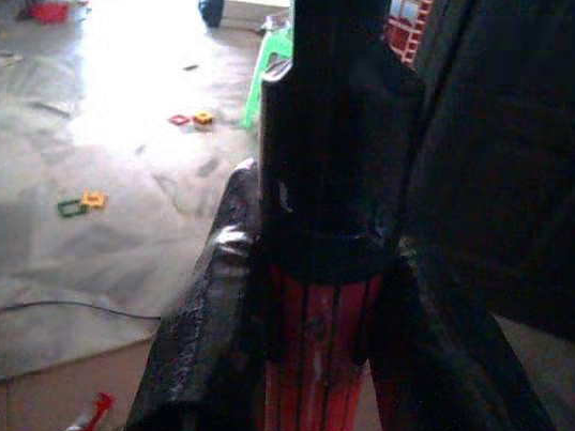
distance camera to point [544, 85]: 35 in
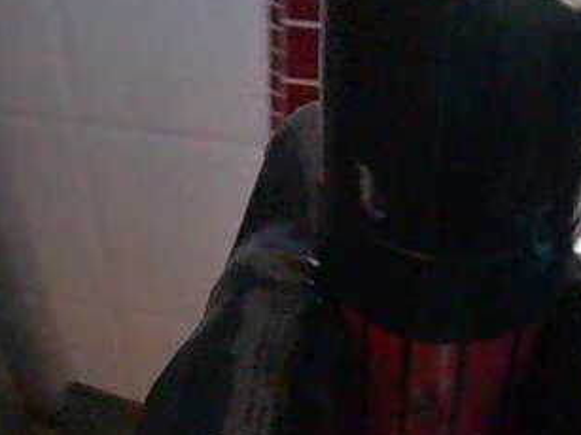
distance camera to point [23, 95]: 27 in
